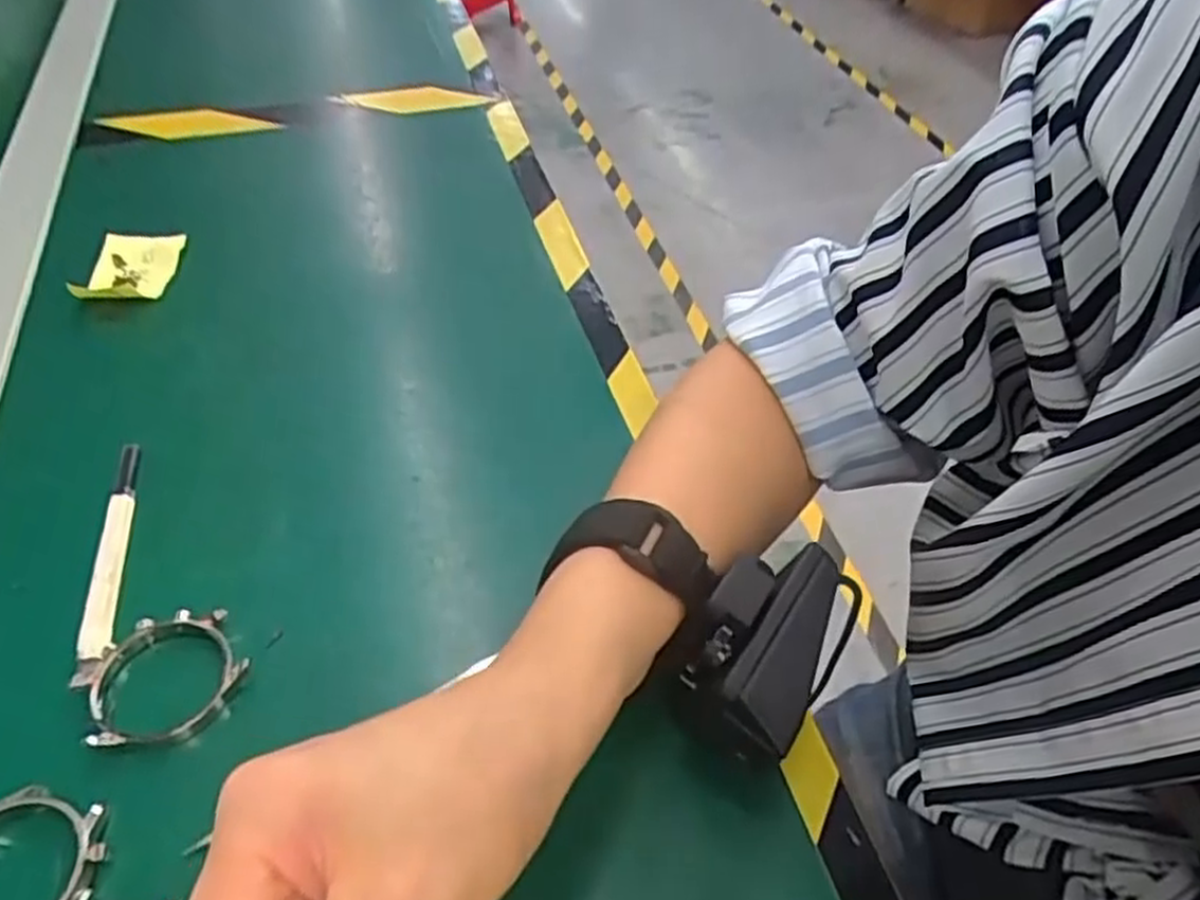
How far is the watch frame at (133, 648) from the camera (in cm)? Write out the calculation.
Opposite edges: (87, 679), (243, 679)
Actual size: about 5.5 cm
Apparent size = 243 - 87 = 156 px
Focal length: about 820 px
Distance = focal length * actual size / apparent size = 820 * 5.5 / 156 = 28.9 cm
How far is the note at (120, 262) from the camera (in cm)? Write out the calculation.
Opposite edges: (67, 289), (187, 237)
Actual size: about 7.2 cm
Apparent size = sqrt((187 - 67)^2 + (289 - 237)^2) = 131 px
Distance = focal length * actual size / apparent size = 820 * 7.2 / 131 = 45.1 cm
